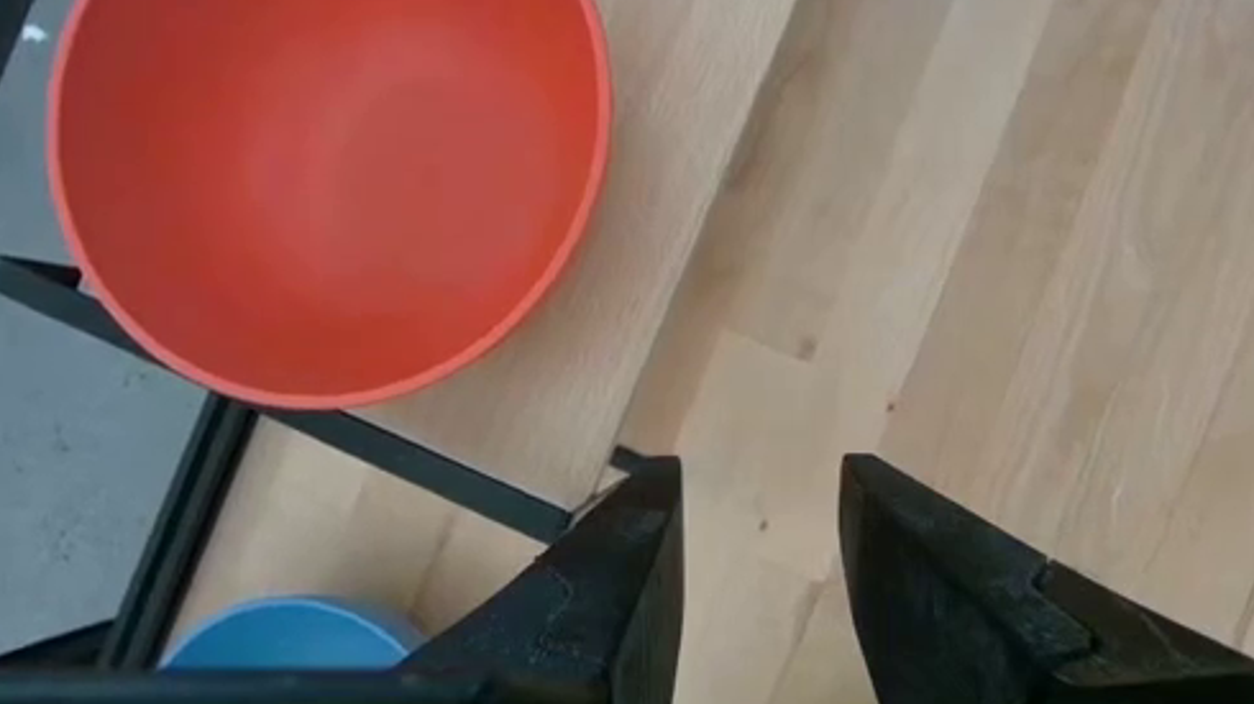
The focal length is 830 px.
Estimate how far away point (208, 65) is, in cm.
23.7
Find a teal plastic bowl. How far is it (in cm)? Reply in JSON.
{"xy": [282, 633], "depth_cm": 35.7}
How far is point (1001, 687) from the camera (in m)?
0.065
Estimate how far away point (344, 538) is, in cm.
42.5
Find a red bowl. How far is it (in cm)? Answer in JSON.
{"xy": [333, 108], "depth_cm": 26.5}
